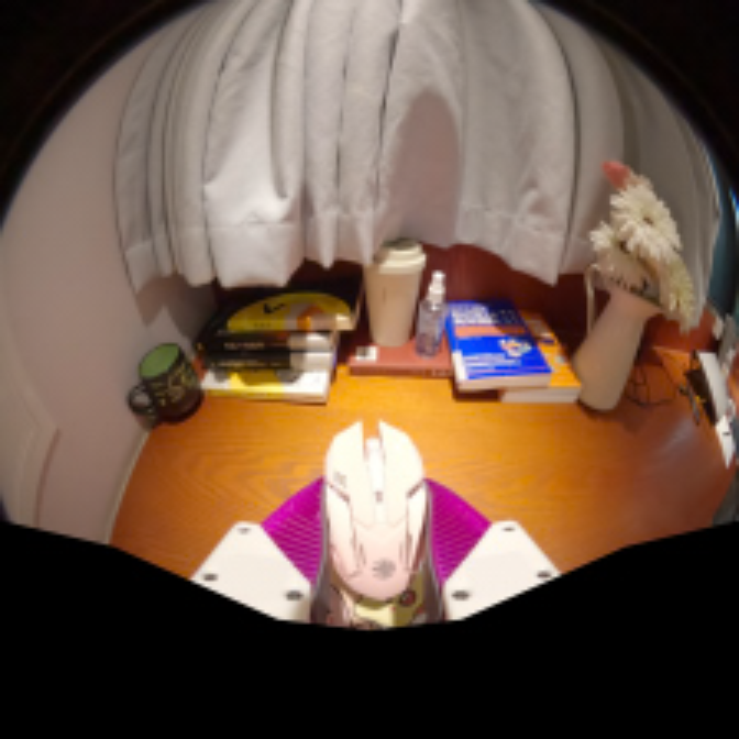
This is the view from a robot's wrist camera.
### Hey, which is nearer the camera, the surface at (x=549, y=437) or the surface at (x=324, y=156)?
the surface at (x=324, y=156)

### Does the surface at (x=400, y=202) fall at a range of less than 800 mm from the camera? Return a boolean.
true

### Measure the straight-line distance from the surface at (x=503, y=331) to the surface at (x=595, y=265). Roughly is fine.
around 216 mm

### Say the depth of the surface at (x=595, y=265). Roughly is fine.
around 348 mm

